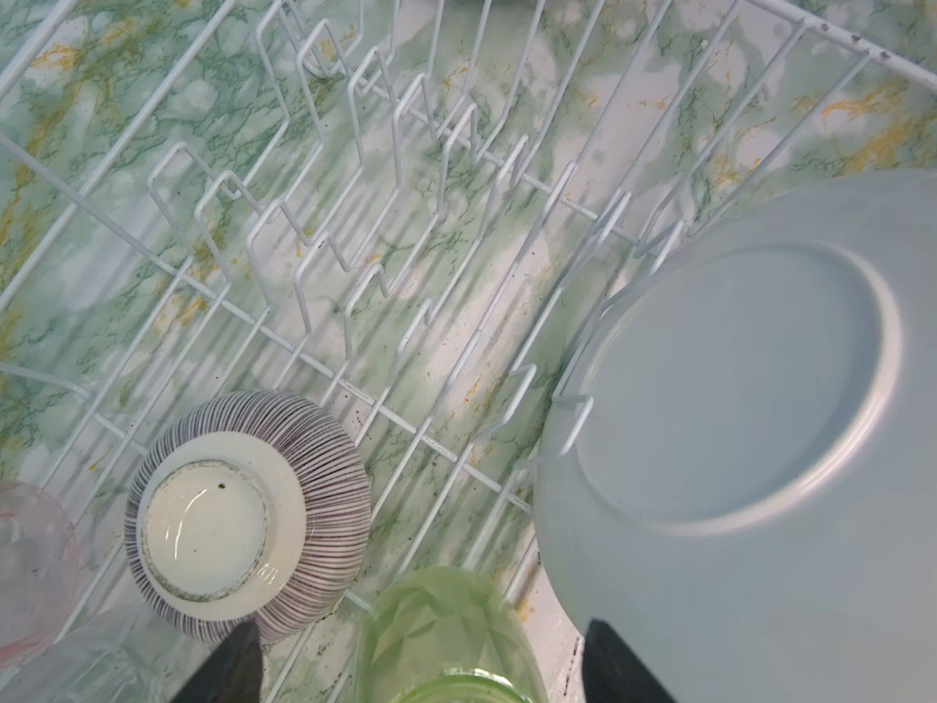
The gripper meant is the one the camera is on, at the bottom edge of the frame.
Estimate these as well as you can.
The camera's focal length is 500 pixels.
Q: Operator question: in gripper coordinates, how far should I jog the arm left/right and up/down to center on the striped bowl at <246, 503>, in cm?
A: left by 6.6 centimeters, then down by 4.6 centimeters
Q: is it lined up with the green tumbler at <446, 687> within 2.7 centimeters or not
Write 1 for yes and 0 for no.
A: 0
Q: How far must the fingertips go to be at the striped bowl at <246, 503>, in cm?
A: 12.1 centimeters
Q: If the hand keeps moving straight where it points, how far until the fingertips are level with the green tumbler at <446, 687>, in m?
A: 0.035 meters
